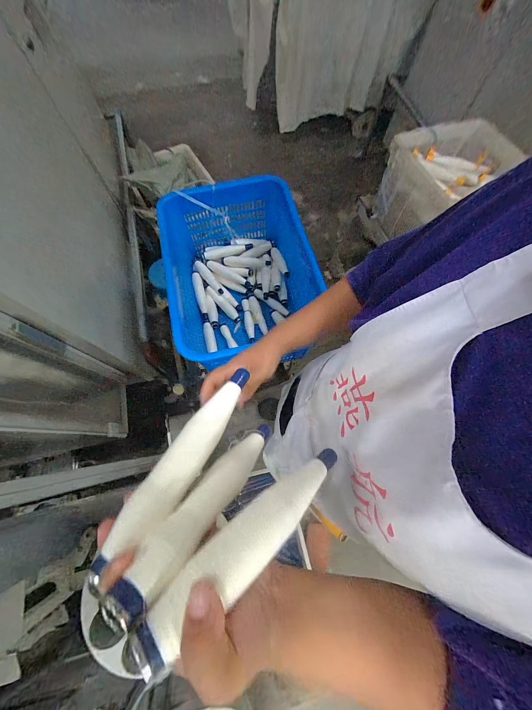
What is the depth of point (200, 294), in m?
0.933
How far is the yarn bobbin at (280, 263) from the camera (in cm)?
96.7
